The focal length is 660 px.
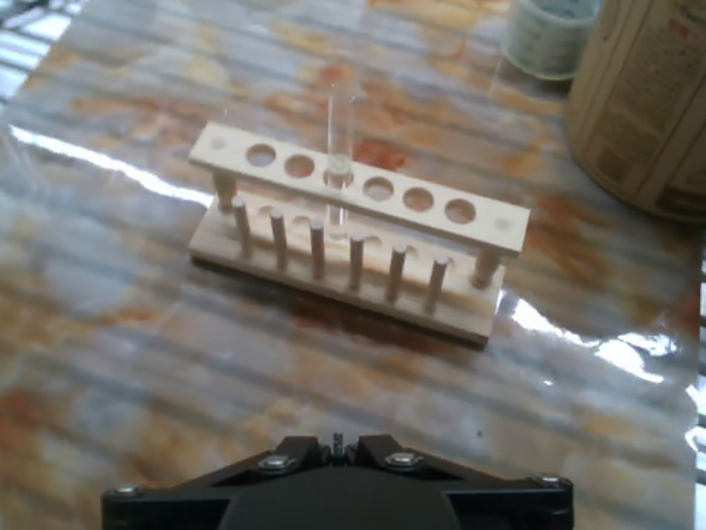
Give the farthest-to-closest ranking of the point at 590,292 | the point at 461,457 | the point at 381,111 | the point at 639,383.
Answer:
the point at 381,111, the point at 590,292, the point at 639,383, the point at 461,457

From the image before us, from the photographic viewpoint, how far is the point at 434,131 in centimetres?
59.2

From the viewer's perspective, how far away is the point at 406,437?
0.45m

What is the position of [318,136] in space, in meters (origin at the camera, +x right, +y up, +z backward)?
(-0.030, 0.114, -0.585)

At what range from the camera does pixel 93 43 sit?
635 millimetres

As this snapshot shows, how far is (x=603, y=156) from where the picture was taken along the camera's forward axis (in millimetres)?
541

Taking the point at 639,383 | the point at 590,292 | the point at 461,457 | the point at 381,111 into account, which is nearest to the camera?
the point at 461,457

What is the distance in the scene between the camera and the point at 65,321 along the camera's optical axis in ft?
1.59

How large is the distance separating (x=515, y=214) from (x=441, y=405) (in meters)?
0.14

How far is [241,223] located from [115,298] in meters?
0.12

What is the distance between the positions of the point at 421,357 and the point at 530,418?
8.5 cm

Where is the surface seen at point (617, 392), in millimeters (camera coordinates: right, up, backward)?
(185, -89, -468)

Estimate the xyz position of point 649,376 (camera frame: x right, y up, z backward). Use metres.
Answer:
(0.211, -0.079, -0.476)

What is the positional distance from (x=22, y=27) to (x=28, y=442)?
16.39 inches

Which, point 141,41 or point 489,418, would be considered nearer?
point 489,418

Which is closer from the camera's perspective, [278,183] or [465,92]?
[278,183]

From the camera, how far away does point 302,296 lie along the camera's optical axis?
0.50 metres

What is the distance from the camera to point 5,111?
0.59 meters

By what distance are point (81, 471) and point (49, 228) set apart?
19.8 cm

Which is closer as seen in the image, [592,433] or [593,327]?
[592,433]

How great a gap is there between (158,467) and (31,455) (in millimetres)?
83

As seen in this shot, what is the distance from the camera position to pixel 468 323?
480 mm

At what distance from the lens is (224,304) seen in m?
0.50
